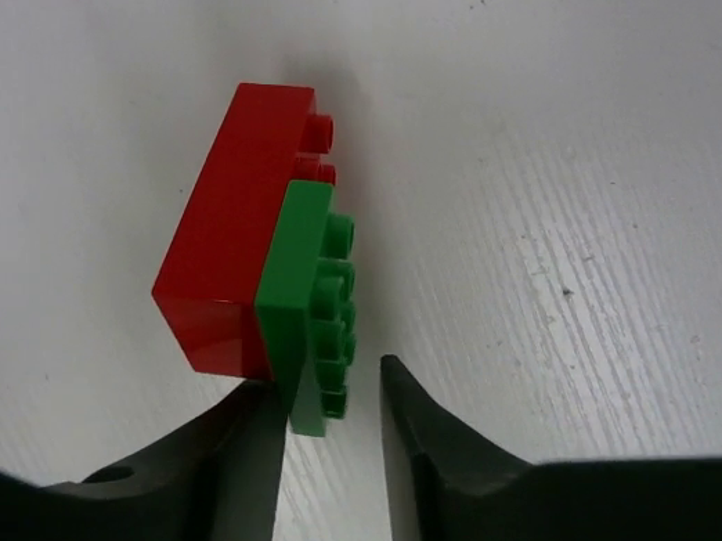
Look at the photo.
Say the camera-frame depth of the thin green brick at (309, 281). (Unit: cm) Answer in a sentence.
Measured from the camera, the thin green brick at (309, 281) is 10.0 centimeters away.

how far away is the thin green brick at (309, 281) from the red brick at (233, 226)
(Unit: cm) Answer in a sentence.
The thin green brick at (309, 281) lies at a distance from the red brick at (233, 226) of about 2.1 centimeters.

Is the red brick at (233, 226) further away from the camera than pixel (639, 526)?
yes

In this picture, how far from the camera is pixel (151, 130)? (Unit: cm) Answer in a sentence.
The picture puts pixel (151, 130) at a depth of 16.0 centimeters.

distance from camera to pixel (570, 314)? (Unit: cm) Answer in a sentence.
The z-distance from the camera to pixel (570, 314) is 15.5 centimeters.

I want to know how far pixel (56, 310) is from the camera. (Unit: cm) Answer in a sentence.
The distance between the lens and pixel (56, 310) is 17.1 centimeters.

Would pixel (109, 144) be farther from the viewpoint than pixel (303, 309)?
yes

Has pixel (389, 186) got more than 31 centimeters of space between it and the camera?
no

